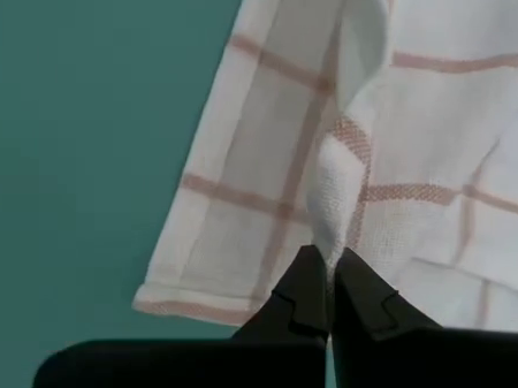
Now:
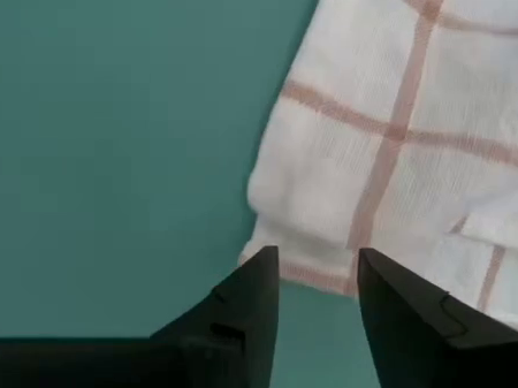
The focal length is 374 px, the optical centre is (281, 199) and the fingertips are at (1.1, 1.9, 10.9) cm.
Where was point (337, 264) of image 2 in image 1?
[240, 299]
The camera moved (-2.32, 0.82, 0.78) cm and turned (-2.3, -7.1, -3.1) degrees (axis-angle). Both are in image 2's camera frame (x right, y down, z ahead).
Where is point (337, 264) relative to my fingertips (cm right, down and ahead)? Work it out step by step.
Same point in image 1: (240, 299)
Lens distortion: small
Corrected for the turn = (240, 299) rotated by (2.3, 7.1, 3.1) degrees = (282, 281)
Parallax in x = 282 − 337 = -55 px
Pixels from centre = 282 − 281 = 1 px
Depth = (focal length × move right − pixels from centre × move ahead) / parallax = (374 × (-2.32) − 1 × 0.78) / (-55) = (-867.68 − 0.78) / (-55) = -868.46 / (-55) = 15.8 cm
Right of the camera = (x − centre x) × depth / focal length = (337 − 281) × 15.8 / 374 = 2.4 cm
Down from the camera = (y − centre y) × depth / focal length = (264 − 199) × 15.8 / 374 = 2.7 cm
From the fingertips = (right, down, depth) − fingertips = (2.4, 2.7, 15.8) − (1.1, 1.9, 10.9) = (1.3, 0.8, 4.9) cm
Would the fingertips close on that exact spot? no
